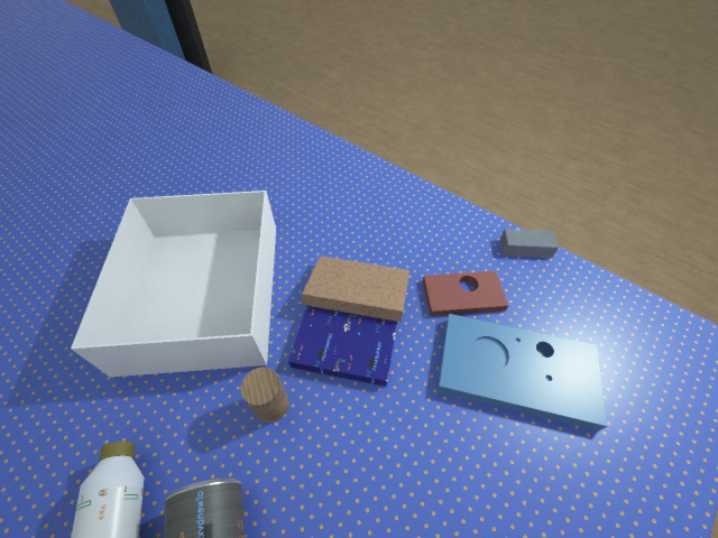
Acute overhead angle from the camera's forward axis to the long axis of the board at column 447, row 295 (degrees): 86
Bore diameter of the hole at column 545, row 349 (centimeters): 2.1
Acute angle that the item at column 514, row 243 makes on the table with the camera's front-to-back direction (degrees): 86
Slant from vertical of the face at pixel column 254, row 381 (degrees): 90
